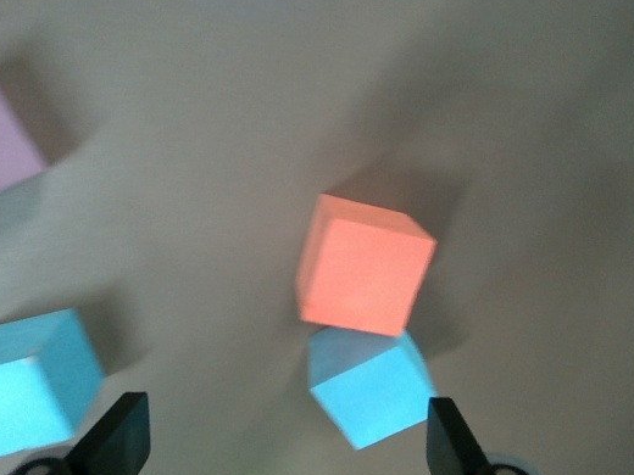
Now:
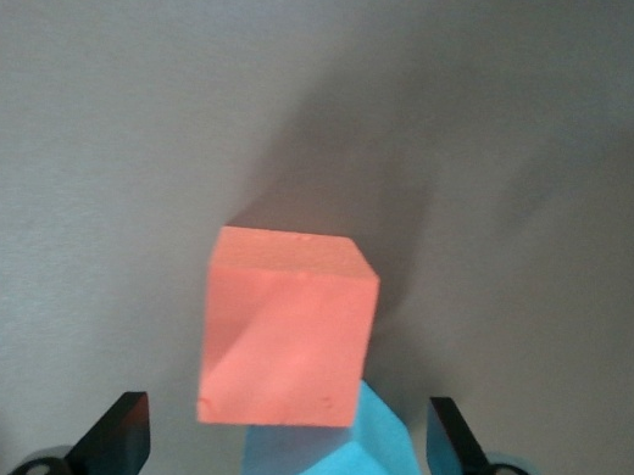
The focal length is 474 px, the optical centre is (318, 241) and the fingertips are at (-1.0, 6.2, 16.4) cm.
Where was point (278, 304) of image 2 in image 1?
[366, 247]
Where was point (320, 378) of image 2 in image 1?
[385, 300]
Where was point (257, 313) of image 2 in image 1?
[350, 251]
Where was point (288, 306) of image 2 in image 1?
[372, 250]
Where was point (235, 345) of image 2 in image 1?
[333, 270]
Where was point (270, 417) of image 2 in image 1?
[348, 322]
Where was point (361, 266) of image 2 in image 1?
[421, 231]
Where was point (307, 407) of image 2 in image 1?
[374, 319]
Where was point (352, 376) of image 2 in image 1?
[405, 302]
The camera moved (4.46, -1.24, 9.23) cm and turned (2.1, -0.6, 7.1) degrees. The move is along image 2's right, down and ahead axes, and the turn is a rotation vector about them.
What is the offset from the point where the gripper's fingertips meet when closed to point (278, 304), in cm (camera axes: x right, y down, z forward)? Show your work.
Same point in image 1: (366, 247)
Lens distortion: small
With the camera's turn undone = (366, 247) rotated by (-2.1, 0.6, -7.1) degrees = (373, 258)
Disparity in x = 373 - 278 = 95 px
Pixels from centre = 373 - 318 = 55 px
Depth = (focal length · move right - pixels from centre · move ahead) / disparity = (474 · 4.46 - 55 · 9.23) / 95 = (2114.04 - 507.65) / 95 = 1606.39 / 95 = 16.9 cm
Right of the camera = (x - centre x) · depth / focal length = (278 - 318) · 16.9 / 474 = -1.4 cm
Down from the camera = (y - centre y) · depth / focal length = (304 - 241) · 16.9 / 474 = 2.2 cm
From the fingertips = (right, down, depth) - fingertips = (-1.4, 2.2, 16.9) - (-1.0, 6.2, 16.4) = (-0.4, -4.0, 0.5) cm
If I closed now, would that point be between the fingertips? no
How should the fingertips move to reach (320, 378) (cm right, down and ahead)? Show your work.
Same point in image 1: (385, 300)
Lens distortion: small
With the camera's turn undone = (385, 300) rotated by (-2.1, 0.6, -7.1) degrees = (398, 309)
Disparity in x = 398 - 320 = 78 px
Pixels from centre = 398 - 318 = 80 px
Depth = (focal length · move right - pixels from centre · move ahead) / disparity = (474 · 4.46 - 80 · 9.23) / 78 = (2114.04 - 738.4) / 78 = 1375.64 / 78 = 17.6 cm
Right of the camera = (x - centre x) · depth / focal length = (320 - 318) · 17.6 / 474 = 0.1 cm
Down from the camera = (y - centre y) · depth / focal length = (378 - 241) · 17.6 / 474 = 5.1 cm
From the fingertips = (right, down, depth) - fingertips = (0.1, 5.1, 17.6) - (-1.0, 6.2, 16.4) = (1.1, -1.1, 1.2) cm
If I closed now, would that point be between the fingertips? maybe
